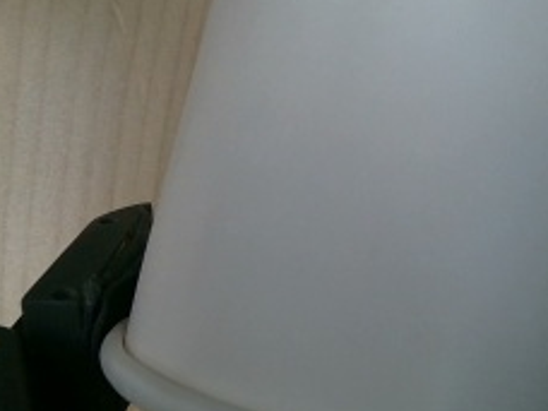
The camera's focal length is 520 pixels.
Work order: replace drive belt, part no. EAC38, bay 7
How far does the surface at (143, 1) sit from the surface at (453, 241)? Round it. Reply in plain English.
The vector from the surface at (453, 241) to the surface at (143, 1) has a length of 0.12 m.
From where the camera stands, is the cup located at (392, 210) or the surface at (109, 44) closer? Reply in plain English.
Of the surface at (109, 44) and the cup located at (392, 210), the one nearer the lens is the cup located at (392, 210).
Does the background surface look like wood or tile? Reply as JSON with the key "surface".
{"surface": "wood"}
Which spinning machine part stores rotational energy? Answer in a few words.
A flywheel
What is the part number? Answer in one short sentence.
The part number is EAC38.
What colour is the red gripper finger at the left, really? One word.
Black
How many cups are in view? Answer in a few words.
Just one cup
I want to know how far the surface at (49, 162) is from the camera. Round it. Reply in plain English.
The distance between the lens and the surface at (49, 162) is 0.14 m.
